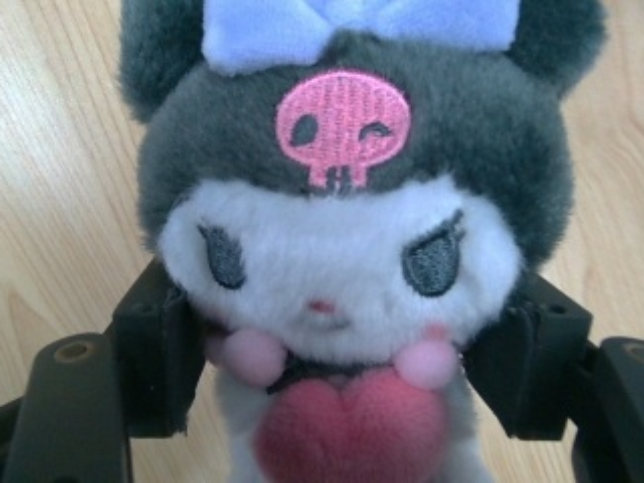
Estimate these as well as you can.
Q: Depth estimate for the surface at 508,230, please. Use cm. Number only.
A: 7.0
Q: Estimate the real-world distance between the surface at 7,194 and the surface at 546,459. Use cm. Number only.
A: 26.2
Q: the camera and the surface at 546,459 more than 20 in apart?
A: No.
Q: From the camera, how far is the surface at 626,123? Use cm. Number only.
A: 18.9
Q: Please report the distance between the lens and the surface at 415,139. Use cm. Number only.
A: 6.3
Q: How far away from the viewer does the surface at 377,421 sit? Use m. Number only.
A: 0.069
